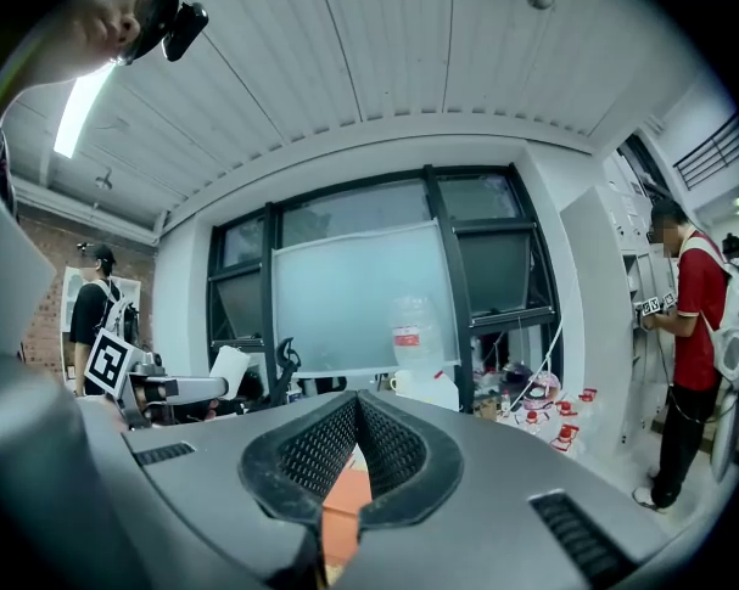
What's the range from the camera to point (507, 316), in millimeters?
roughly 1258 millimeters
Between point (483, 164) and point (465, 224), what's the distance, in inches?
roughly 31.6 inches
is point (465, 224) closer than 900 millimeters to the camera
nope
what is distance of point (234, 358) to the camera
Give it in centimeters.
roughly 20.8 centimeters
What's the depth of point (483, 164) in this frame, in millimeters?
roughly 1466 millimeters
